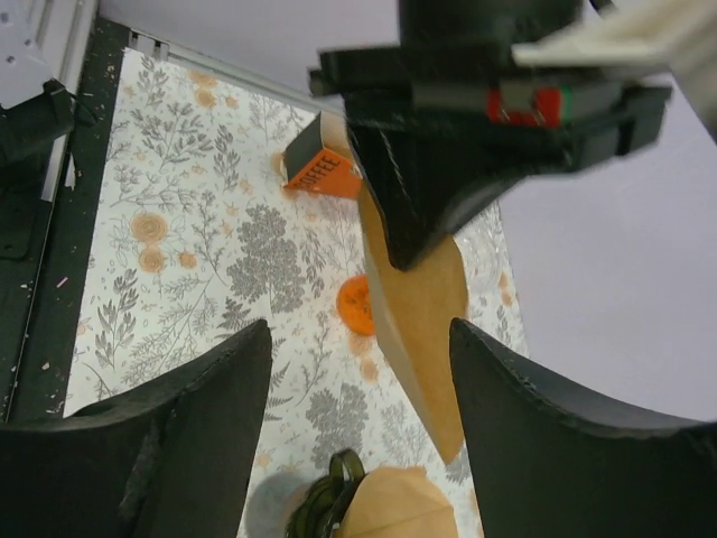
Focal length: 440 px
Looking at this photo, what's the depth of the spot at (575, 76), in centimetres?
around 10.1cm

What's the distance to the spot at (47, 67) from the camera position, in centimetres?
around 34.5cm

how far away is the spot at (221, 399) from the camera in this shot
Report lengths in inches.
around 3.8in

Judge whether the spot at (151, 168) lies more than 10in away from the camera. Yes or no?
yes

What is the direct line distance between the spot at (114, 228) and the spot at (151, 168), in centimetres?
around 9.3cm

